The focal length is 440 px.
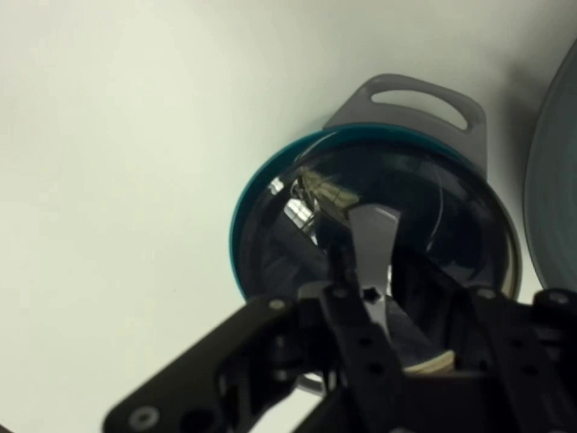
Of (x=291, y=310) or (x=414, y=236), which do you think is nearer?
(x=291, y=310)

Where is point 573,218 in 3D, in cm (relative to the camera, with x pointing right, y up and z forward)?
(14.7, -0.1, 22.7)

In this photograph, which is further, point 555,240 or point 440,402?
point 555,240

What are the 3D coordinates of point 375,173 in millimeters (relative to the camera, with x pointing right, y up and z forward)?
(33, 16, 167)

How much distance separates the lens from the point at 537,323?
0.114m

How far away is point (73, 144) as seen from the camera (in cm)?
28.1

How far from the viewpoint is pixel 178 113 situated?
262 millimetres

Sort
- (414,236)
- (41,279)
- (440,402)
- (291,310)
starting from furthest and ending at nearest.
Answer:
(41,279), (414,236), (291,310), (440,402)

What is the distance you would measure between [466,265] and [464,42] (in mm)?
120

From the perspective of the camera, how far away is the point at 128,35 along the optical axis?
251 mm

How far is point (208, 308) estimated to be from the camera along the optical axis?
30.8 centimetres

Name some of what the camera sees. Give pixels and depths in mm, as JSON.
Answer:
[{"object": "lid", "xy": [421, 192], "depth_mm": 167}]

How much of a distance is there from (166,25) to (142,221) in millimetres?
122

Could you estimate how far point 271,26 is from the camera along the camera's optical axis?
237 millimetres

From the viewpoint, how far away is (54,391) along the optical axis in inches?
14.34

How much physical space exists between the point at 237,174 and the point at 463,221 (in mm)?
144

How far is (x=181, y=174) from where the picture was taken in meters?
0.276

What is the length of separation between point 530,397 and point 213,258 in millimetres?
234
